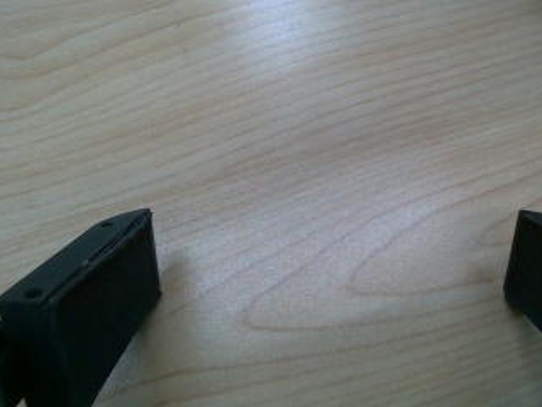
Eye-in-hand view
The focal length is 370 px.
<question>Looking at this photo, what's the depth of pixel x=293, y=34? Spell it out.</question>
<answer>fourteen centimetres</answer>
<question>When you look at this picture and think about how far things are from the camera, which would you say is nearer, pixel x=298, y=379 or pixel x=348, y=131?</question>
<answer>pixel x=298, y=379</answer>
<question>How far into the scene is pixel x=21, y=29, counting from the camera? Spell it out.</question>
<answer>fifteen centimetres</answer>
<question>Give me the depth of pixel x=483, y=19. Spell it out.</question>
<answer>fourteen centimetres</answer>
<question>Is the camera more than 5 centimetres away from pixel x=292, y=351? Yes or no?</question>
<answer>yes</answer>
<question>Give me the depth of pixel x=331, y=78. Spell it out.</question>
<answer>thirteen centimetres</answer>
